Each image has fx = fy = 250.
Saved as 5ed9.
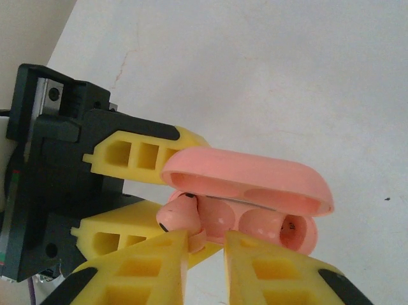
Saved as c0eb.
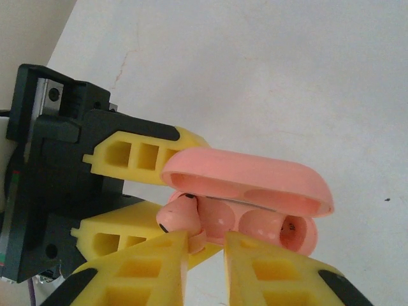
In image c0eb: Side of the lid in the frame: right.
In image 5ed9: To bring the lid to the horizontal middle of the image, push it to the left.
